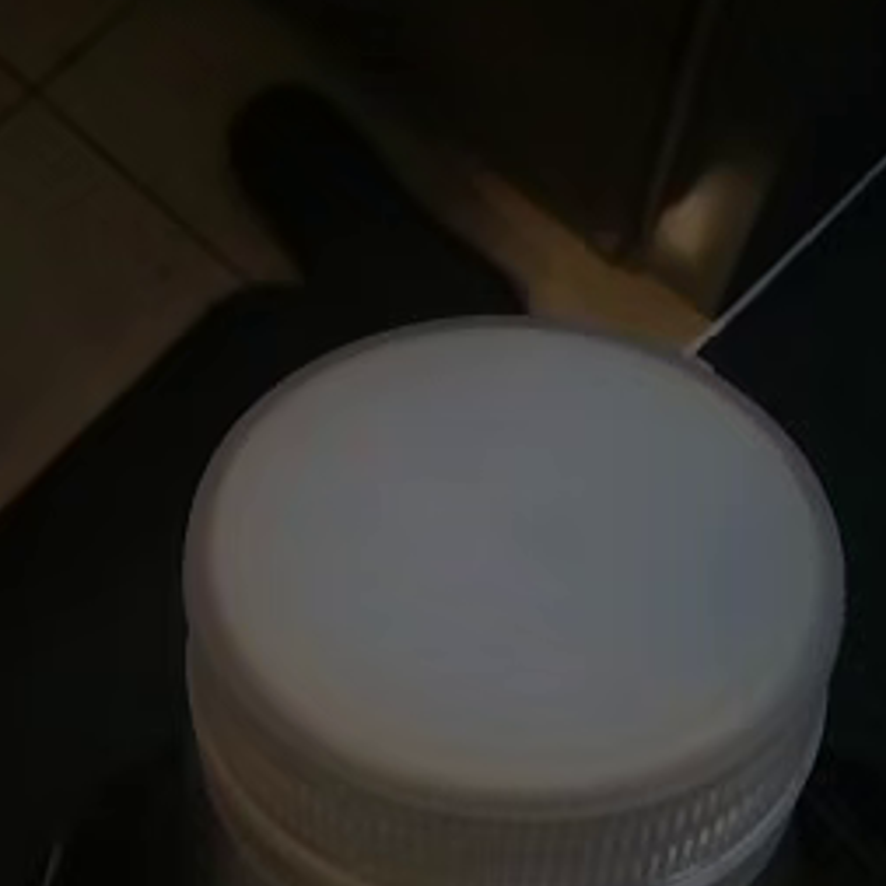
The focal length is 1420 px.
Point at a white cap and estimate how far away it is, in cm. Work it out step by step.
Pixel: (513, 576)
Edge pixels: (190, 647), (835, 647)
Span in pixels = 835 − 190 = 645 px
Physical span ≈ 3.5 cm
Distance from the camera = focal length × physical span / span in pixels = 1420 × 3.5 / 645 = 7.7 cm
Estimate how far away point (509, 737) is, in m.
0.071
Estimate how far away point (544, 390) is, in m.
0.090
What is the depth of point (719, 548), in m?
0.080
